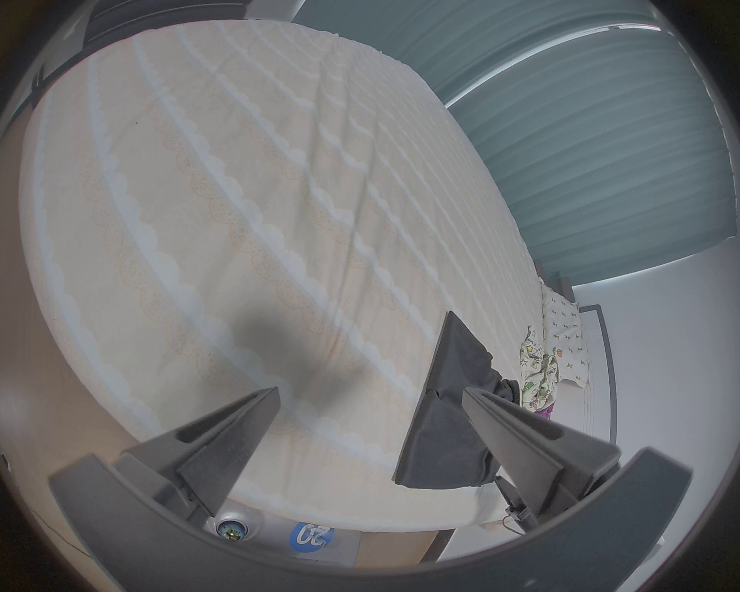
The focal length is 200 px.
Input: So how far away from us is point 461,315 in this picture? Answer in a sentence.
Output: It's 31.1 centimeters away.
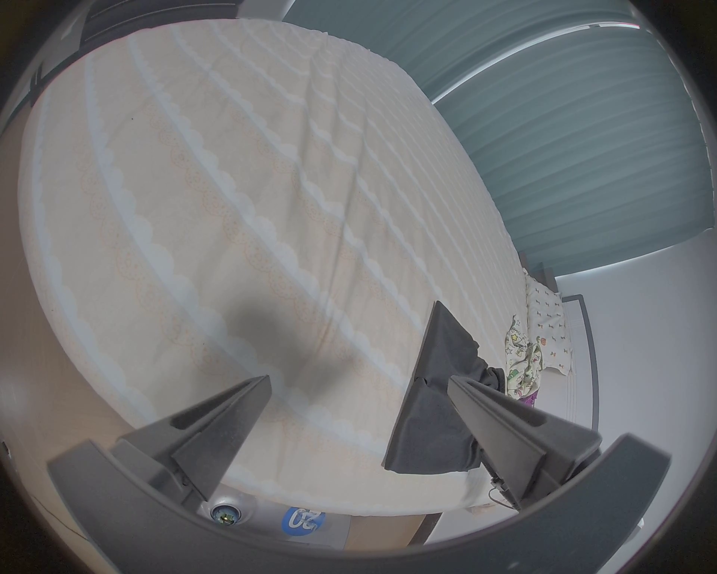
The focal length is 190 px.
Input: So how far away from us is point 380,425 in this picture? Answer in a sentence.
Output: It's 17.4 centimeters away.
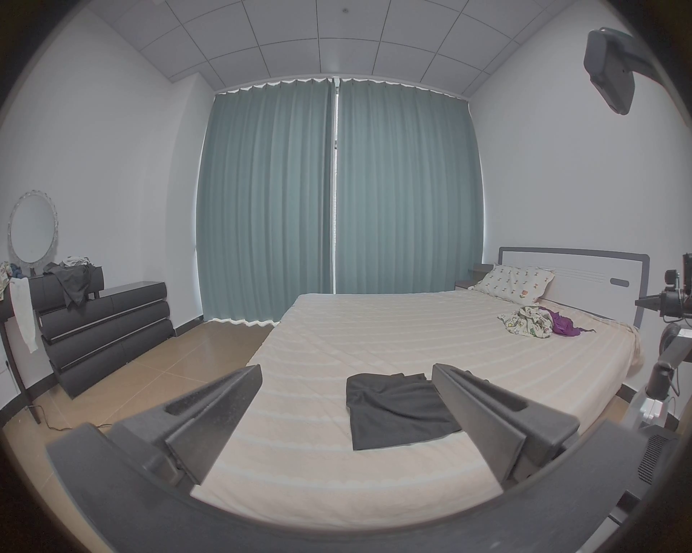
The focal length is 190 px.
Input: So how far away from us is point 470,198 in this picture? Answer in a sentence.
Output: It's 184.5 centimeters away.
